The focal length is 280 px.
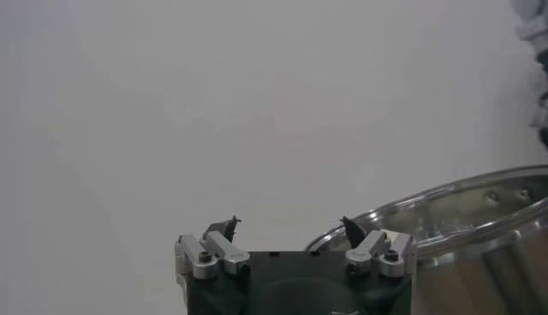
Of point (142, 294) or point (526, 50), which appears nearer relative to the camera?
point (142, 294)

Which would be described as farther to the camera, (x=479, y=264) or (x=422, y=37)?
(x=422, y=37)

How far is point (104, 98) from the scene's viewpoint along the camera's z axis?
642 mm

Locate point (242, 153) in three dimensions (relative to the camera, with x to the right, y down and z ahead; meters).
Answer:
(-0.077, -0.012, 0.665)

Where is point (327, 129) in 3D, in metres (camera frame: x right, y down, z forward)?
(0.130, -0.072, 0.703)

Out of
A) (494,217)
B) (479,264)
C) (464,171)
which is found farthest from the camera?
(464,171)

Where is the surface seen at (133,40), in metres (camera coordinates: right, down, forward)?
(-0.343, -0.284, 0.673)

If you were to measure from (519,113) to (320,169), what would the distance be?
2.040 feet

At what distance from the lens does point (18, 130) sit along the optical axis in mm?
607

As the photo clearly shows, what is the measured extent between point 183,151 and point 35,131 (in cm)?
32.1

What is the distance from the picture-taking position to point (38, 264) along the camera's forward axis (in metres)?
0.58

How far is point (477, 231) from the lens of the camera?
19.5 cm

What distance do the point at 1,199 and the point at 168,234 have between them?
35.0cm

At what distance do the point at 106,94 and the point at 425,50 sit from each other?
0.84 m

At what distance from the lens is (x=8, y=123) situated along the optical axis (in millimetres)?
606

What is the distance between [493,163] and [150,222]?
0.88 metres

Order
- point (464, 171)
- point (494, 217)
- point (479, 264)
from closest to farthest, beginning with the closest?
1. point (479, 264)
2. point (494, 217)
3. point (464, 171)

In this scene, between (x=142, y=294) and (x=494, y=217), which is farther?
(x=142, y=294)

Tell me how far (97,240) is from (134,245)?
3.07 inches

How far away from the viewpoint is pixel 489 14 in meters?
0.86

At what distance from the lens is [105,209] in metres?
0.61

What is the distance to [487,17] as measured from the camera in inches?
33.84

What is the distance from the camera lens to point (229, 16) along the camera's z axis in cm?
71.9
